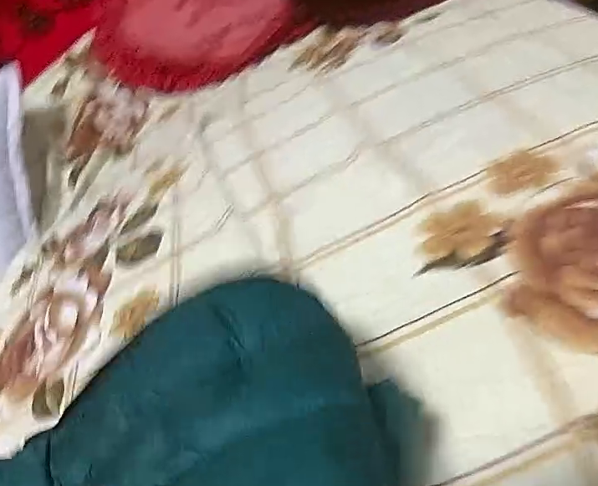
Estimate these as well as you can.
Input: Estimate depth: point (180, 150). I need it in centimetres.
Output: Depth: 61.4 cm.
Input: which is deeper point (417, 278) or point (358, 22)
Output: I think point (358, 22).
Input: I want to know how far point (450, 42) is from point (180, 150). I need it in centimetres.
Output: Roughly 33.7 cm in a straight line.
